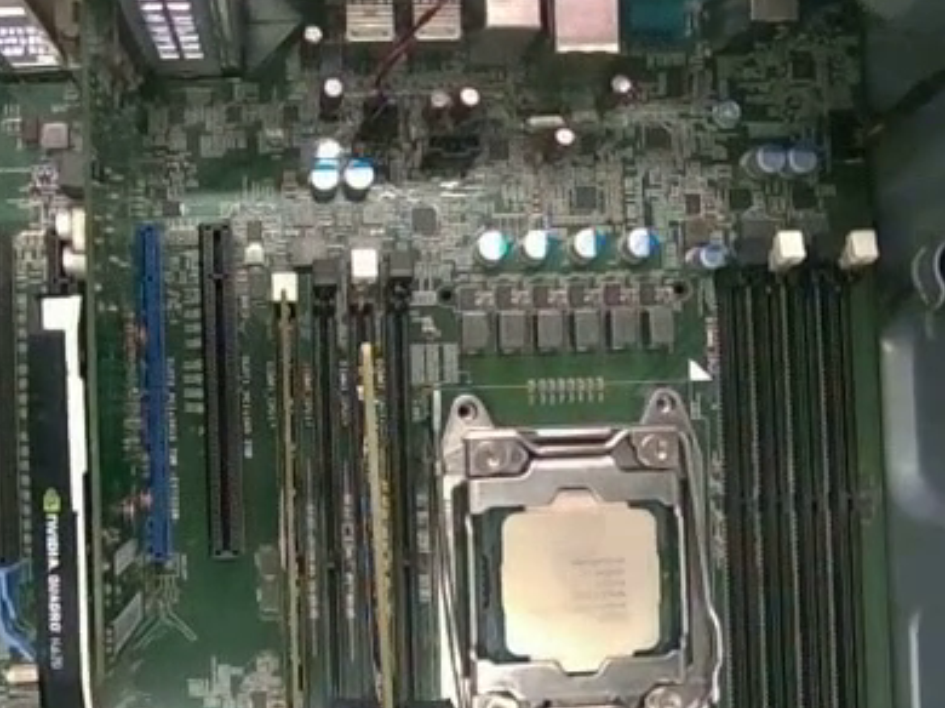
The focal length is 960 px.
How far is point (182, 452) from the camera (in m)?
0.265
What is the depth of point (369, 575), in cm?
26.4
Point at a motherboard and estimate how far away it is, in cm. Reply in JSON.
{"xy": [267, 410], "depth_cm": 26.5}
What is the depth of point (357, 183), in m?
0.262
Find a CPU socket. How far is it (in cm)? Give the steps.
Pixel: (580, 617)
Opposite edges: (438, 577), (707, 571)
Apparent span = √((707 − 438)² + (577 − 571)²) = 269 px
True span ≈ 7.5 cm
Depth = focal length × true span ÷ apparent span = 960 × 7.5 ÷ 269 = 26.8 cm
